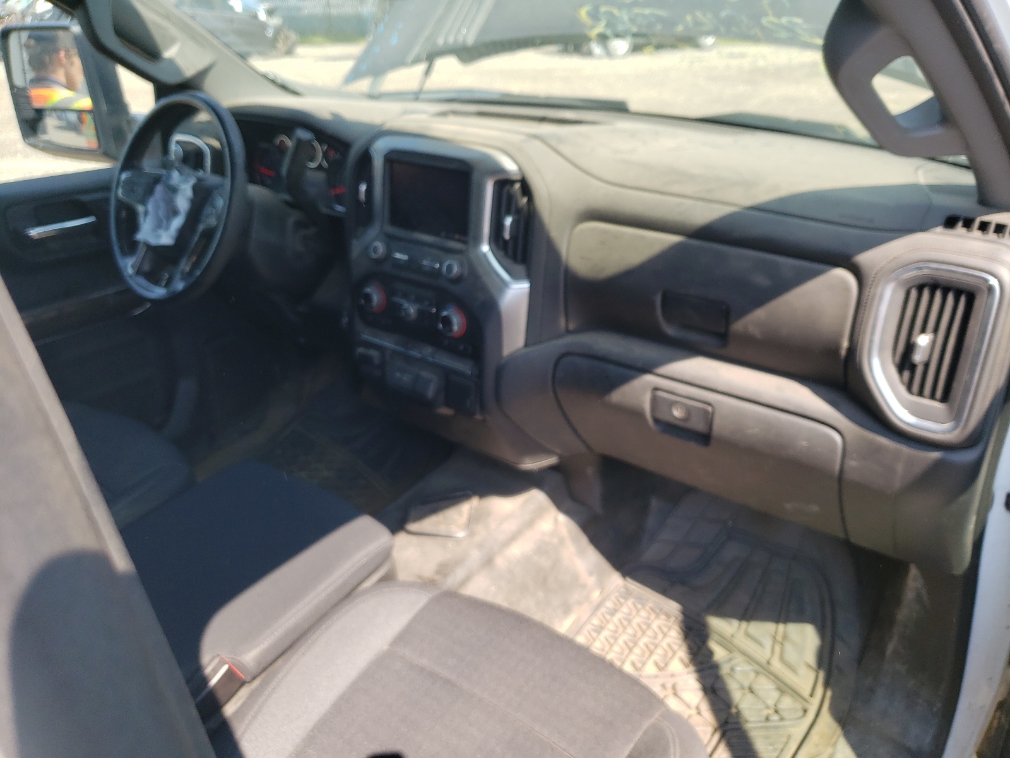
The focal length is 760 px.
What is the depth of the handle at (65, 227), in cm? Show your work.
Edge pixels: (25, 235), (97, 221)
Real span: about 15.2 cm
Span in the image = sqrt((97 - 25)^2 + (235 - 221)^2) = 73 px
Distance from the camera = focal length * real span / span in the image = 760 * 15.2 / 73 = 158.2 cm
